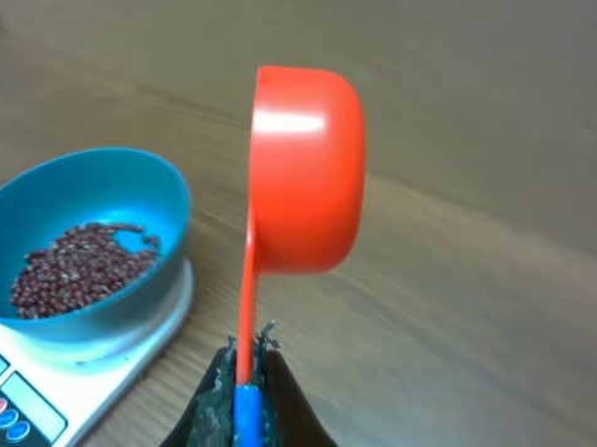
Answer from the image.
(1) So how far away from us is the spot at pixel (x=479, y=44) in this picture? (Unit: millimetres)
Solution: 336mm
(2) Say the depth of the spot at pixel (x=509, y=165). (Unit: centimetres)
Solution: 38.6cm
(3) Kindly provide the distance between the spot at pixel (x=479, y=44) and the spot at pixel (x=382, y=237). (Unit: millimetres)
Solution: 182mm
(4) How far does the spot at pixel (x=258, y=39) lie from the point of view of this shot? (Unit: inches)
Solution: 17.6in
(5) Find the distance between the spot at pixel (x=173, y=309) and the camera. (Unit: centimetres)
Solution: 31.3cm
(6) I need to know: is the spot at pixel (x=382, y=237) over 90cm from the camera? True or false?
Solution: False
